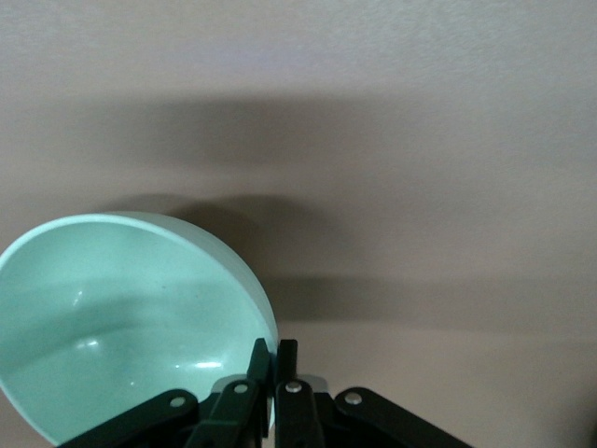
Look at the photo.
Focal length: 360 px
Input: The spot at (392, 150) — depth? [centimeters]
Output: Roughly 16.7 centimeters
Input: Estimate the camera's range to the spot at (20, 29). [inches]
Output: Roughly 6.3 inches
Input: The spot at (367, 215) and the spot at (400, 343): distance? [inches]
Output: Roughly 3.3 inches
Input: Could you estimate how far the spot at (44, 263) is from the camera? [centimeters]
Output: Roughly 15.2 centimeters
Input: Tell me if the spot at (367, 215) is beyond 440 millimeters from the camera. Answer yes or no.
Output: No
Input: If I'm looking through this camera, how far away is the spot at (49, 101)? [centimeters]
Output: Roughly 17.1 centimeters
